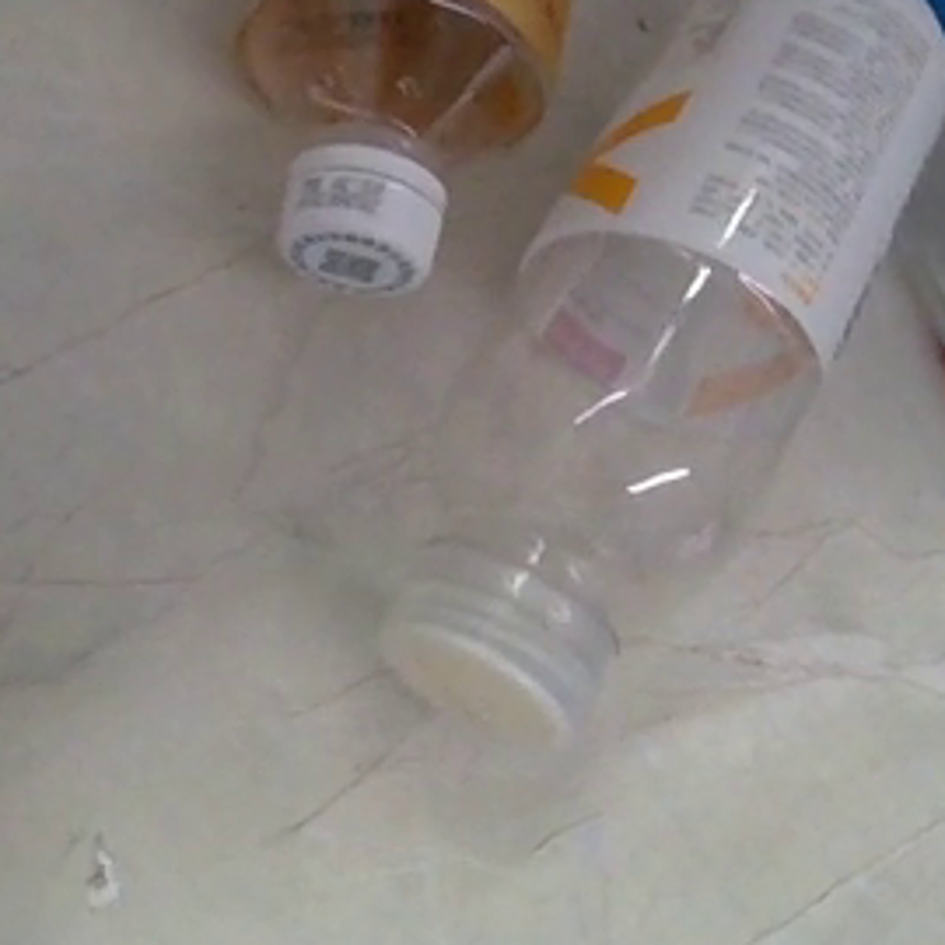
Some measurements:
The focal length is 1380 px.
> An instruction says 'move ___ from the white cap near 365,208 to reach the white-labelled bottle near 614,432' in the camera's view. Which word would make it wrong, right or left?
left
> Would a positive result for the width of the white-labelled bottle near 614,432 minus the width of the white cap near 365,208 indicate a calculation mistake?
no
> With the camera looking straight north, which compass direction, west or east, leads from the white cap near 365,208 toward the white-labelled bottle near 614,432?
east
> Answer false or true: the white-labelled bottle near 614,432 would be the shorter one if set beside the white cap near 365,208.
false
